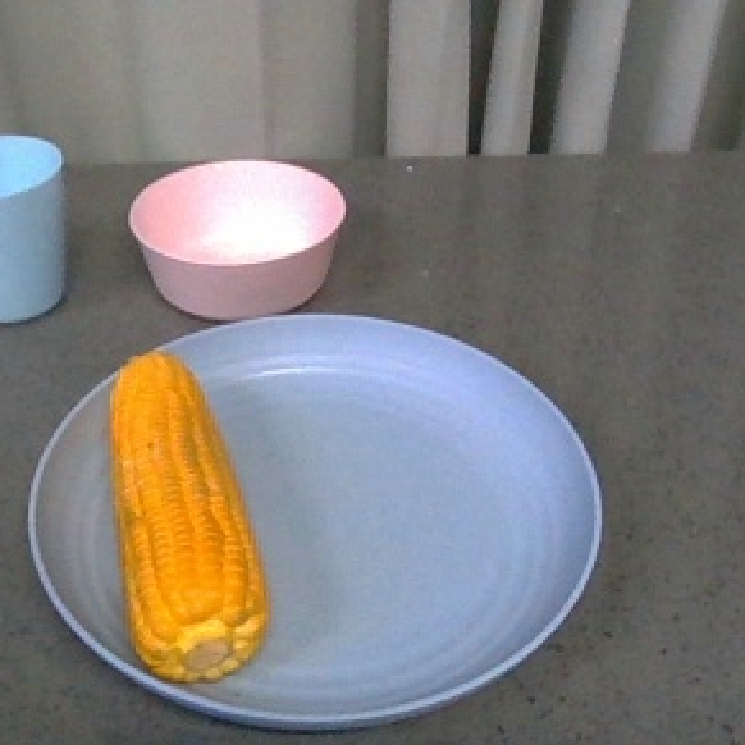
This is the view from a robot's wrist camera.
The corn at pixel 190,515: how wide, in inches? 1.9 in
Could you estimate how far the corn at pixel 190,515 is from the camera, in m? 0.358 m
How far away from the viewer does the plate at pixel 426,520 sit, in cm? 41.1 cm
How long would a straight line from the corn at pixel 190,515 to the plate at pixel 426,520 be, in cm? 10.5 cm
